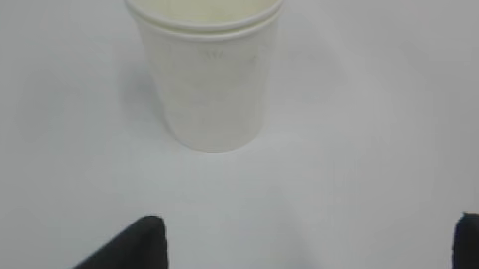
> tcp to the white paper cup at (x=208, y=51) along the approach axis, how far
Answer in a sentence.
The forward offset of the white paper cup at (x=208, y=51) from the gripper's fingertips along the approach axis is 9.8 cm.
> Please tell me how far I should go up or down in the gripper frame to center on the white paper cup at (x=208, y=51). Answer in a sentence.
Viewed through the wrist-mounted camera, the white paper cup at (x=208, y=51) is displaced vertically from the gripper's boresight by 2.8 cm up.
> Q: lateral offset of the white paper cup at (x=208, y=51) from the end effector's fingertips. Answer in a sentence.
With respect to the gripper tips, the lateral displacement of the white paper cup at (x=208, y=51) is 4.2 cm to the left.
